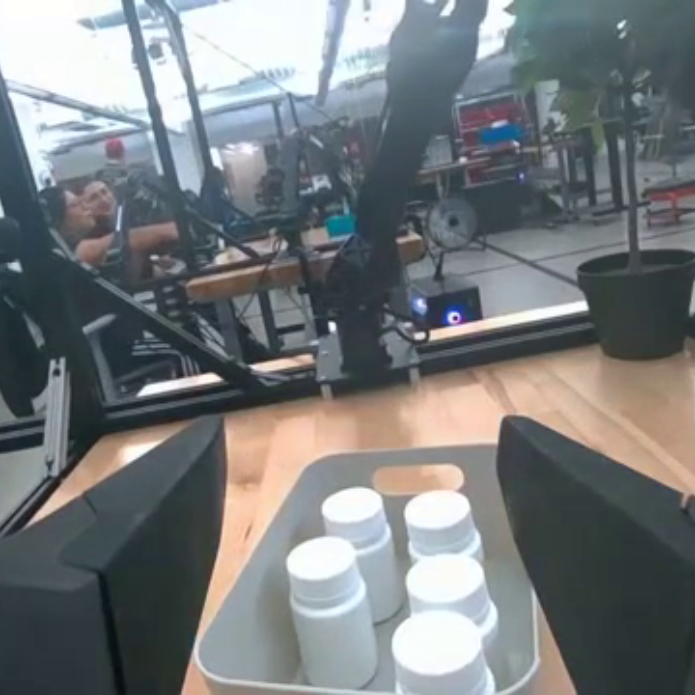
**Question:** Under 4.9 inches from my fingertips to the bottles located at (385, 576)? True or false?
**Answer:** False.

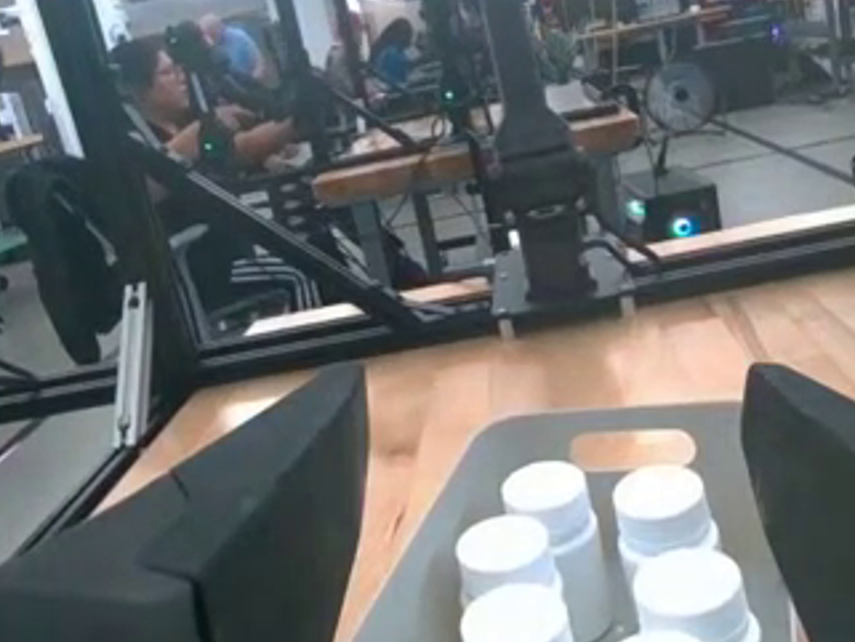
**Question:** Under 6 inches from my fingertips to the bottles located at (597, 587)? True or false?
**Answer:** False.

